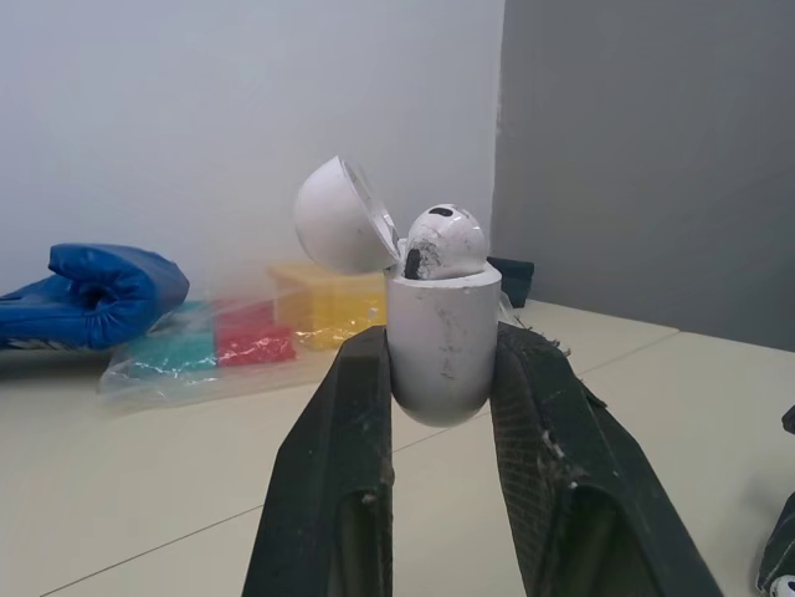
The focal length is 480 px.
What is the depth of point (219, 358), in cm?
43.7
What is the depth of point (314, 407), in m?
0.071
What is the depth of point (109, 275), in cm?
43.8
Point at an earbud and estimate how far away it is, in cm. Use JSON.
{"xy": [445, 243], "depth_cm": 8.0}
